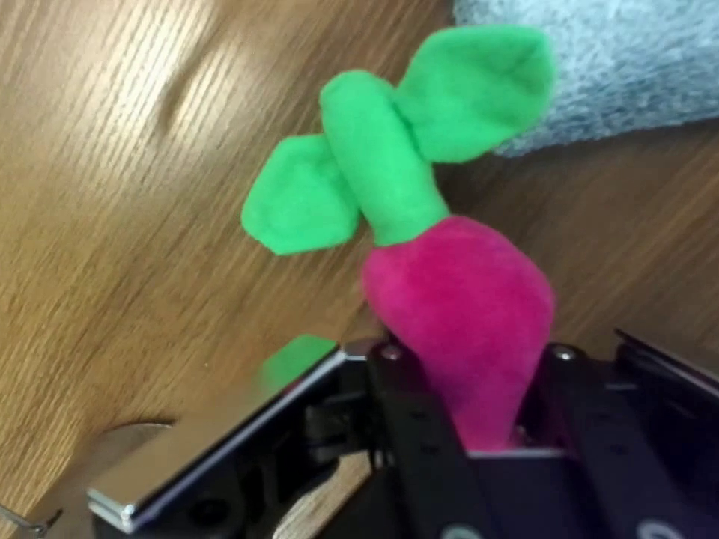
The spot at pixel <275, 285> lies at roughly 7.4 in from the camera.
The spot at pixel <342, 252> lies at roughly 7.1 in from the camera.
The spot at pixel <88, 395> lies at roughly 8.3 in from the camera.
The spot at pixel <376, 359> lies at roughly 4.9 in from the camera.
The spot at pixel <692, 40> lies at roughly 5.4 in from the camera.
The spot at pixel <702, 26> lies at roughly 5.3 in from the camera.
